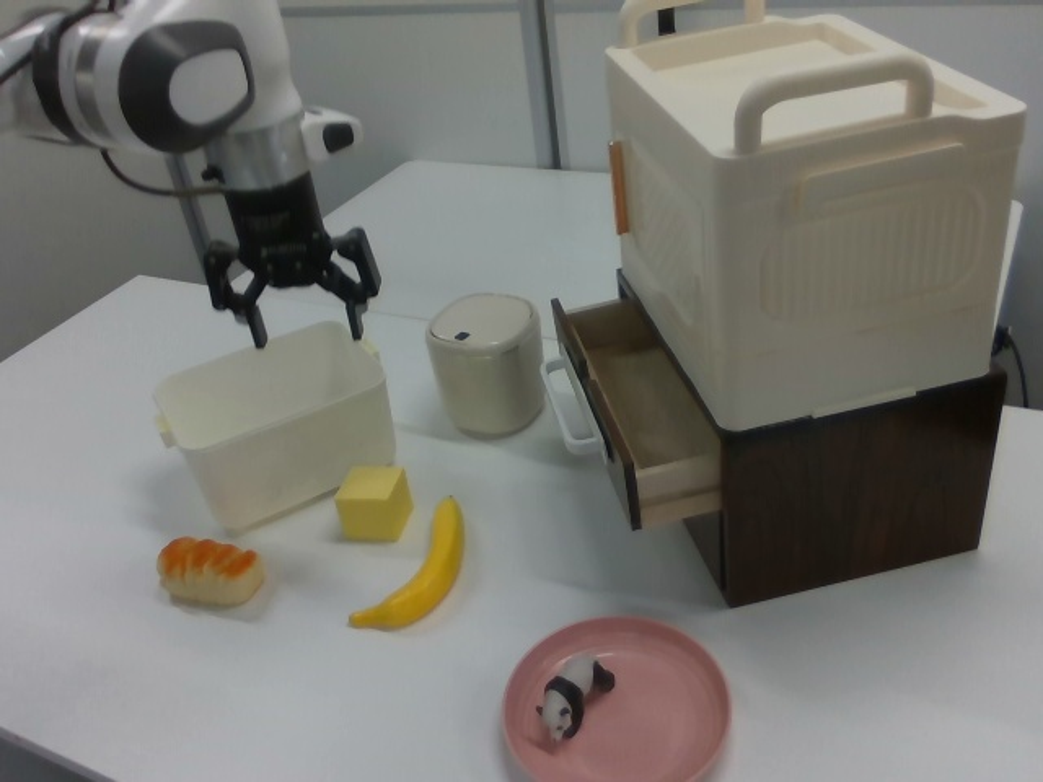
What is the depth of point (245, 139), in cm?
77.8
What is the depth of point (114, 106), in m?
0.68
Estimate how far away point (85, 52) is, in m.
0.68
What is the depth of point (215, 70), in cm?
70.5
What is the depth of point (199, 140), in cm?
72.4
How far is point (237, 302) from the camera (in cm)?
90.4
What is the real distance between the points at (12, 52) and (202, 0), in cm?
14.2
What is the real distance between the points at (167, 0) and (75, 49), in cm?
7.2
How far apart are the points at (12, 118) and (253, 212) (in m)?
0.19
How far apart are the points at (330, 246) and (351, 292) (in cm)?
4.6
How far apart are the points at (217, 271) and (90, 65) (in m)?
0.23
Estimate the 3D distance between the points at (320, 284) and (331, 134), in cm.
13.1
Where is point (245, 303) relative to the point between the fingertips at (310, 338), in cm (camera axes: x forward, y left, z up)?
-3.5, 5.2, 2.9
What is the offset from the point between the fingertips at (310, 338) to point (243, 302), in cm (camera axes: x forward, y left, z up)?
-3.6, 5.3, 3.1
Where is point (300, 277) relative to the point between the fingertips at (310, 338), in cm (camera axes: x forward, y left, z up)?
-4.9, -0.2, 5.1
